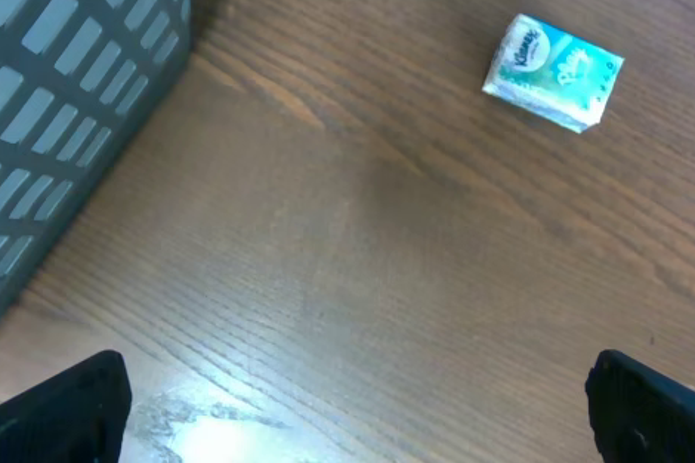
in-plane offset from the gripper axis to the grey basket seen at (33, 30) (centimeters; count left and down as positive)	11.9, -5.4
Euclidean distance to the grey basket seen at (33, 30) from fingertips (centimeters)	17.5
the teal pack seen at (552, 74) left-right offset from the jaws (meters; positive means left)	-0.127
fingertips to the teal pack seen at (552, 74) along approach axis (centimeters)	24.3
